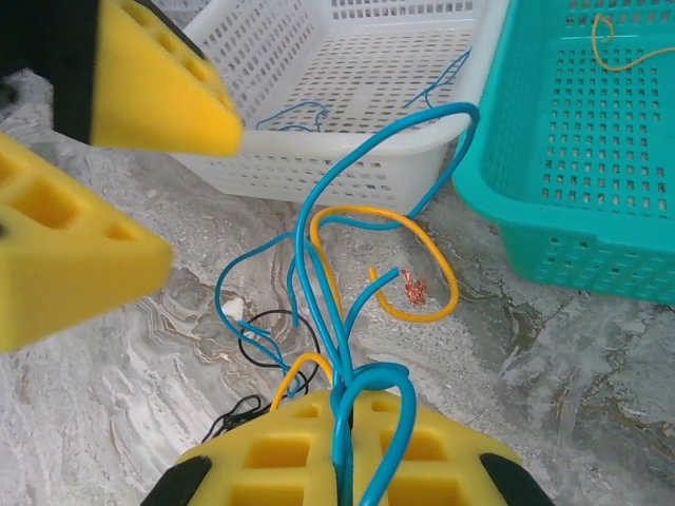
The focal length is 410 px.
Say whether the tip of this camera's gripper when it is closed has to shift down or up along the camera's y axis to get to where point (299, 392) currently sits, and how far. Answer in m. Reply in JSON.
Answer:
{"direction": "down", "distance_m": 0.052}

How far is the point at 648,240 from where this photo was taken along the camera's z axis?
15.3 centimetres

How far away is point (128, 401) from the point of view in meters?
0.280

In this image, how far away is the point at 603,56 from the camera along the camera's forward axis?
0.366 meters

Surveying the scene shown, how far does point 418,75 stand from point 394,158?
22.1 cm

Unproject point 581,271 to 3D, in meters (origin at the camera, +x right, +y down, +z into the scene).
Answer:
(0.131, 0.010, 0.221)

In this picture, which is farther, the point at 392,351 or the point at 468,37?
the point at 468,37

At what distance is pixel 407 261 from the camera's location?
0.296 metres

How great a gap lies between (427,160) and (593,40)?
263 millimetres

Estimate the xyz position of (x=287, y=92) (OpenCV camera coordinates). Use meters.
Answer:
(-0.056, -0.174, 0.444)

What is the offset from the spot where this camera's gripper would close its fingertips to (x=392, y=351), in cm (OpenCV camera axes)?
(3.3, 2.6, 16.6)

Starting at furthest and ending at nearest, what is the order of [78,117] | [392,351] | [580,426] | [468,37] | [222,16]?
1. [468,37]
2. [222,16]
3. [392,351]
4. [580,426]
5. [78,117]

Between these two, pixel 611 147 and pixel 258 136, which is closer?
pixel 258 136

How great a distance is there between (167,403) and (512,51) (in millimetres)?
316

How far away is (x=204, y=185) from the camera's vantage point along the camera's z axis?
39.6 centimetres

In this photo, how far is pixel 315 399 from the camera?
0.085 metres

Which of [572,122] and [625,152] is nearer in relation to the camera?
[625,152]

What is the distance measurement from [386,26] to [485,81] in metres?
0.301

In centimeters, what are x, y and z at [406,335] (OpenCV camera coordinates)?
(4.3, 5.3, 26.4)

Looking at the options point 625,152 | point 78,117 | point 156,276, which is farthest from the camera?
point 625,152

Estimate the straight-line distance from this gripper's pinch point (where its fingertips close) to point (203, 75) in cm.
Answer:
13.3

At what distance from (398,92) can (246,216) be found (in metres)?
0.190

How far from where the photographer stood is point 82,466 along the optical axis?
0.260 meters

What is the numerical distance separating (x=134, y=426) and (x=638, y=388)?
30.2 centimetres

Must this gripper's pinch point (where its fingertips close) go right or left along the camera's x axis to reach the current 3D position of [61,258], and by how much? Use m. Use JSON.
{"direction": "left", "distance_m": 0.054}

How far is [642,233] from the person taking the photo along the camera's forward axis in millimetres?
154

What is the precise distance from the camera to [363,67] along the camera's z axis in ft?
1.436
